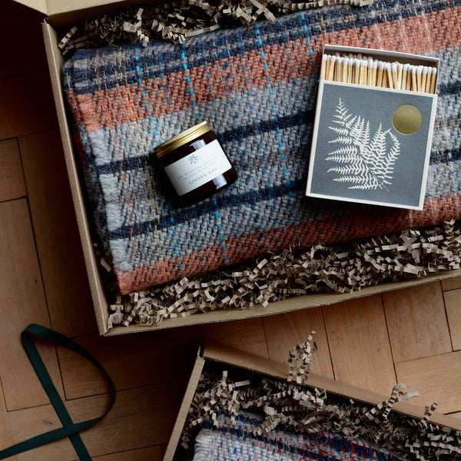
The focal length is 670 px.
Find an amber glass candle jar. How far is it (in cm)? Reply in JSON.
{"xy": [195, 164], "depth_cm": 62.7}
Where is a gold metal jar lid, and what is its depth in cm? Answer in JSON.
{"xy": [181, 138], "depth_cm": 62.2}
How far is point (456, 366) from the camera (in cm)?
76.3
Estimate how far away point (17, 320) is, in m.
0.768
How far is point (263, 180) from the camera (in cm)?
67.1
